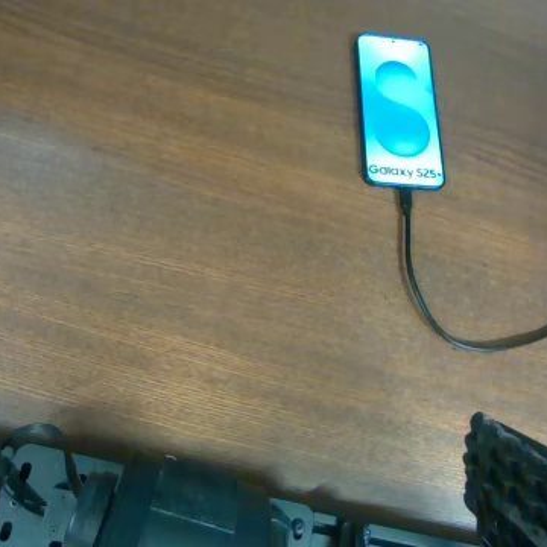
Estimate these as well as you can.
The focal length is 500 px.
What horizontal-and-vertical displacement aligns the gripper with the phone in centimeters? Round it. right 15 cm, up 2 cm
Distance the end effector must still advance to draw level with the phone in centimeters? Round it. approx. 42 cm
